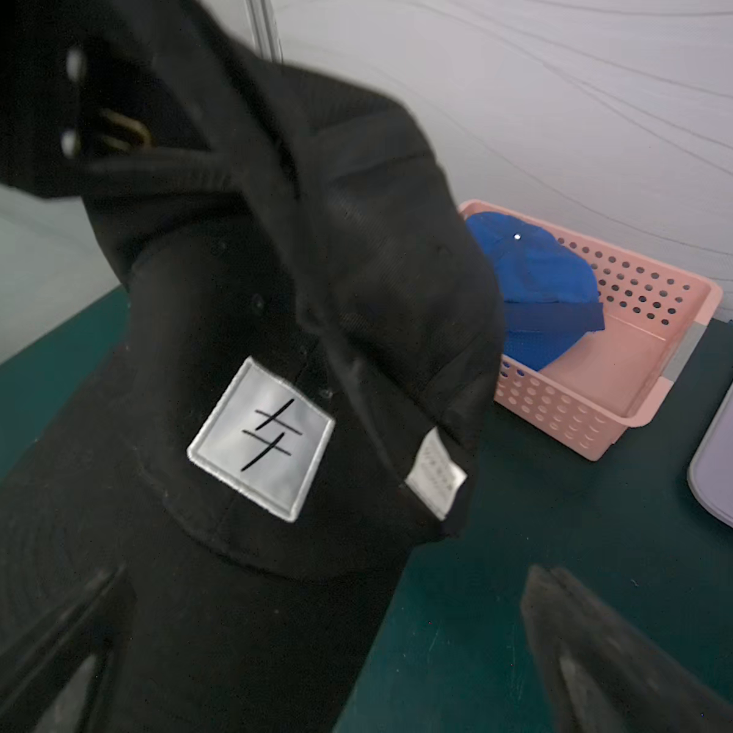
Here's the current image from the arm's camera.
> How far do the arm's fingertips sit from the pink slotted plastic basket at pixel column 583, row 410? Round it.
About 37 centimeters.
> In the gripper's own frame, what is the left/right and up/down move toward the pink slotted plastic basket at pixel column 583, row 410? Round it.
24 centimeters to the right, 12 centimeters down.
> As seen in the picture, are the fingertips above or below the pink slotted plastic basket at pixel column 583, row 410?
Below.
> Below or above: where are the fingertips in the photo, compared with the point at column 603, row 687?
Above.
